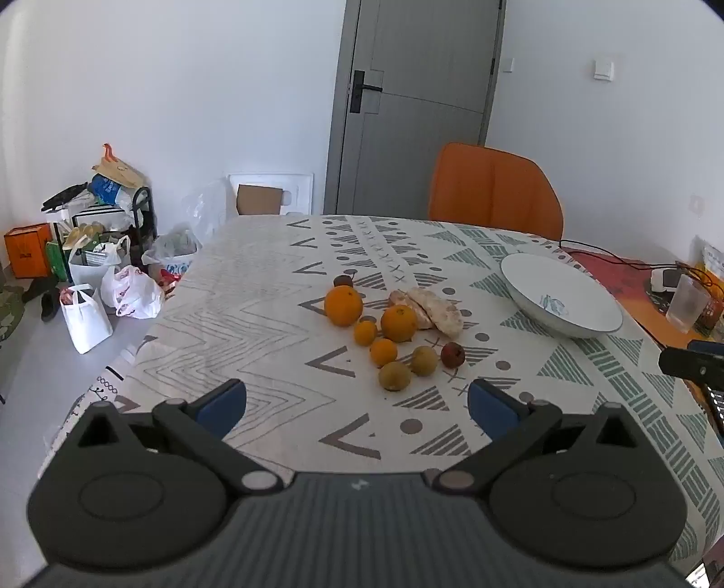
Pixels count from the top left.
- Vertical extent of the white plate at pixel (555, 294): 3.9 centimeters.
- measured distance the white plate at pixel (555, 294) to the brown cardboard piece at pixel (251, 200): 159.1 centimeters.
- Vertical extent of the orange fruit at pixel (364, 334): 1.7 centimeters.
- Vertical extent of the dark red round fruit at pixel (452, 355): 1.9 centimeters.
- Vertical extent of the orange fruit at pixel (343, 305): 3.2 centimeters.
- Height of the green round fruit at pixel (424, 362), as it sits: 2.0 centimeters.
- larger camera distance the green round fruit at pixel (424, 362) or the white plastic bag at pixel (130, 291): The white plastic bag.
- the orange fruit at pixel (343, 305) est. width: 4.1 centimeters.
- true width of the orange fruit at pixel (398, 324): 3.7 centimeters.
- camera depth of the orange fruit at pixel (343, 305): 34.4 centimeters.
